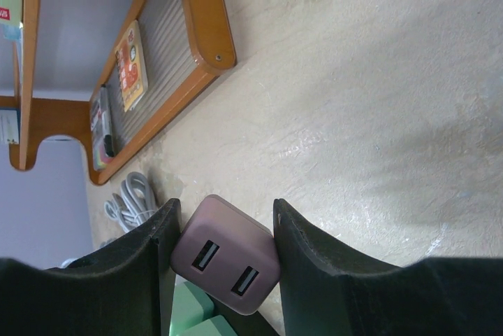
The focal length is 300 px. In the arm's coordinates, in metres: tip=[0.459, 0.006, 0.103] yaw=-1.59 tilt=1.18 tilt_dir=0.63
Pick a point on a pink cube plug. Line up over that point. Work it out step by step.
Pink cube plug: pixel (226, 262)
Where the gripper would land: (340, 190)
Offset right in the image ~ 0.028 m, ignoring height (the point only appears left of the landing spot because of the viewpoint)
Offset up in the image ~ -0.017 m
Image right, in the arm's axes = (cos(yaw), sin(yaw)) = (cos(-1.59), sin(-1.59)) = (-0.019, -1.000)
Image up, in the arm's axes = (-sin(yaw), cos(yaw)) = (1.000, -0.019)
Move = offset right * image right + offset up * image up = 0.028 * (-0.019, -1.000) + (-0.017) * (1.000, -0.019) = (-0.018, -0.028) m
New position = tip + move = (0.459, 0.006) + (-0.018, -0.028) = (0.441, -0.022) m
Distance to move = sqrt((-0.018)**2 + (-0.028)**2) = 0.033 m
Lined up to begin with (within 0.02 m)? 0.033 >= 0.02, so no
